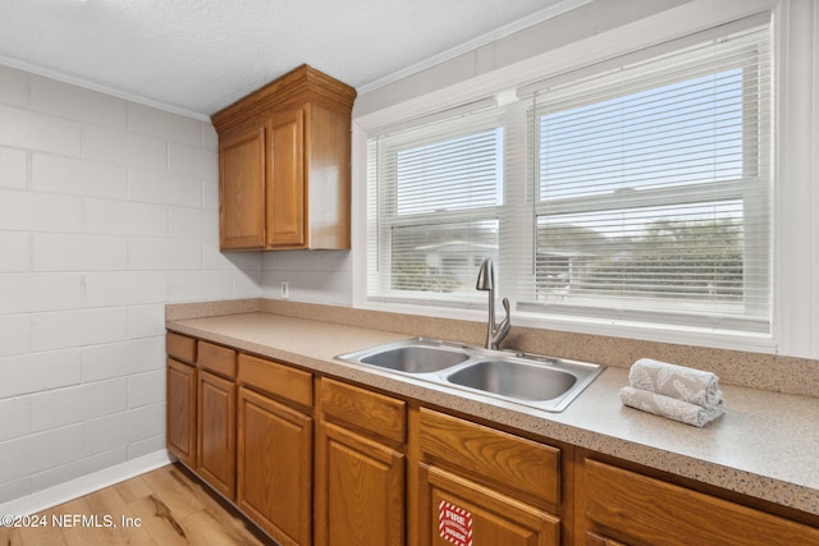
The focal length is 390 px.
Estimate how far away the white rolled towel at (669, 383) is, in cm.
97.1
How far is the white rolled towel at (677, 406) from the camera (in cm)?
95.6
